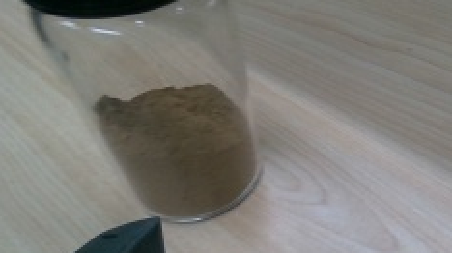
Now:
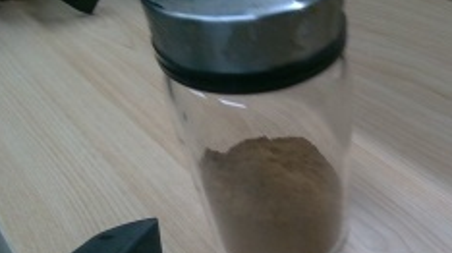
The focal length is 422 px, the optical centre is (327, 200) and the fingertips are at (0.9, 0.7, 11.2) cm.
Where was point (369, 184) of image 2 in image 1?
[286, 129]
